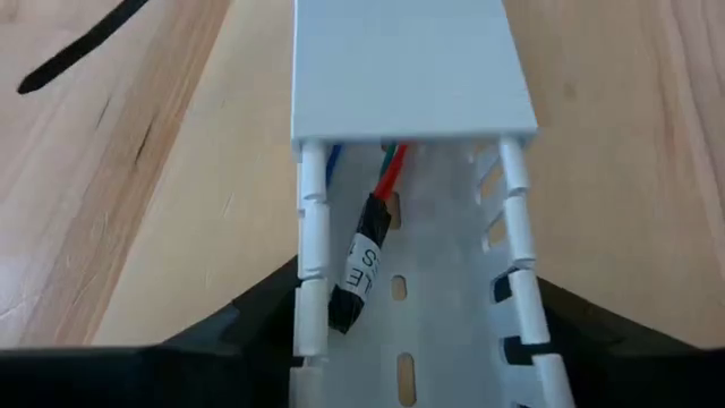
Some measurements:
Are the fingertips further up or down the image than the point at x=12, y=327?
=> Up.
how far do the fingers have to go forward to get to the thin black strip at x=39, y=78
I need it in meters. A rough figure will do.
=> About 0.07 meters.
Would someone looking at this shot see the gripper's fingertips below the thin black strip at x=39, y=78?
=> Yes.
